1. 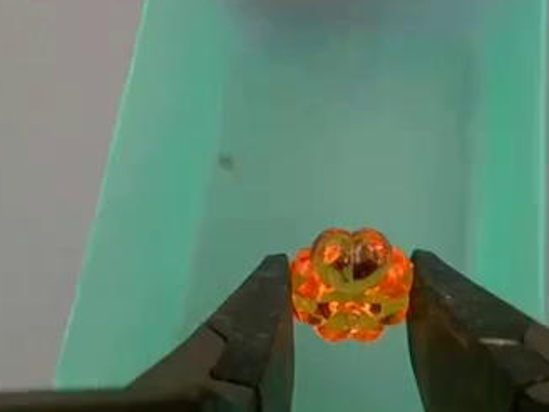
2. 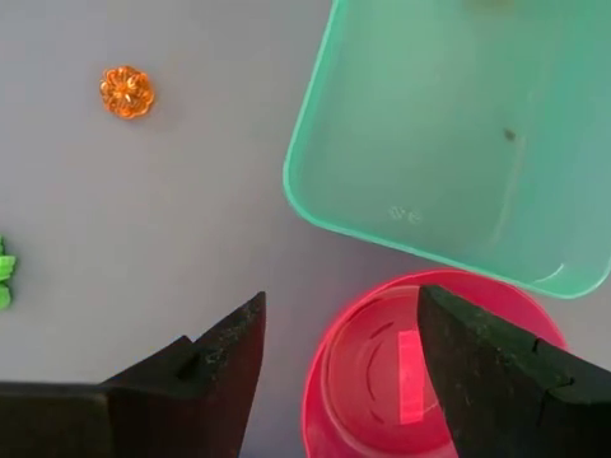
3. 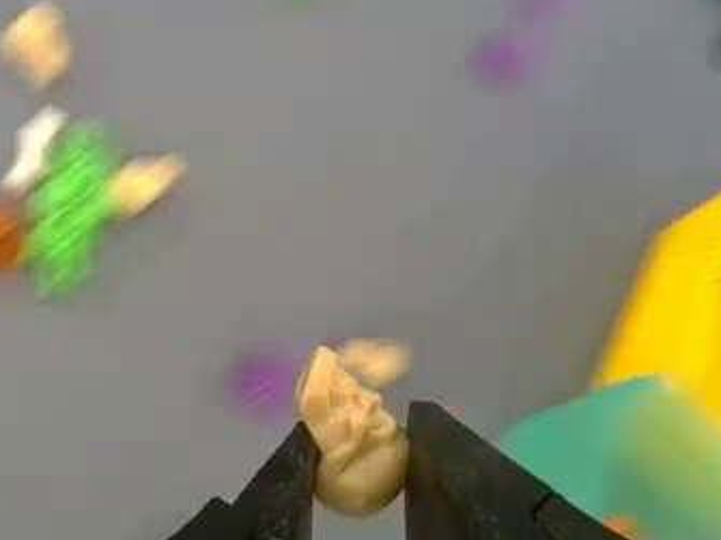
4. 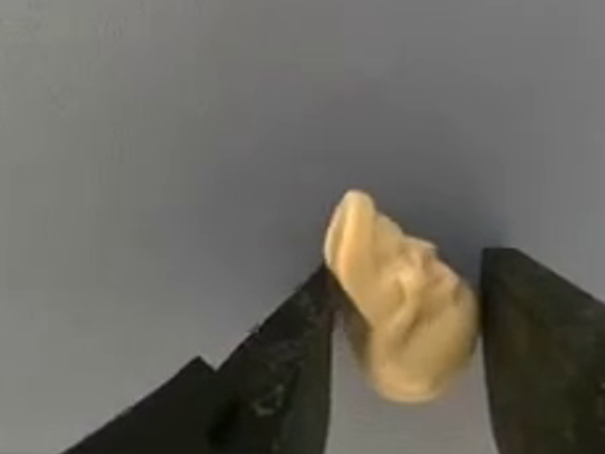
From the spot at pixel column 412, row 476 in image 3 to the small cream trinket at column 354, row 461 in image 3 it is 1.1 cm.
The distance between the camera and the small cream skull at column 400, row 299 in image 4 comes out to 9.8 cm.
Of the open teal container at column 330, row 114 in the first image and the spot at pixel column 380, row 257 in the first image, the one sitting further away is the open teal container at column 330, row 114 in the first image.
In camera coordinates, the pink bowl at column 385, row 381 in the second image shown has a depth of 21.0 cm.
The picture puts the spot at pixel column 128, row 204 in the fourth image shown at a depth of 10.5 cm.
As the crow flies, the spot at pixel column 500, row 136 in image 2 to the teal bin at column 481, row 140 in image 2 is 1.1 cm.
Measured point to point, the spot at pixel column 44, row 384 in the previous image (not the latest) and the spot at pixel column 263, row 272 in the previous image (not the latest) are 9.2 cm apart.
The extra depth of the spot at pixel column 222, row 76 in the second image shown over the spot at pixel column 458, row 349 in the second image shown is 12.2 cm.
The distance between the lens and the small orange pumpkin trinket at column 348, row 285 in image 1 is 10.2 cm.
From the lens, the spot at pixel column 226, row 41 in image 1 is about 24.7 cm away.
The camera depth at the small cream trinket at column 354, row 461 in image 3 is 9.6 cm.
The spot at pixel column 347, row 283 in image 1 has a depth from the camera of 10.2 cm.
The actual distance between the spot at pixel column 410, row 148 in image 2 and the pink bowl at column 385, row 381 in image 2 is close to 12.0 cm.
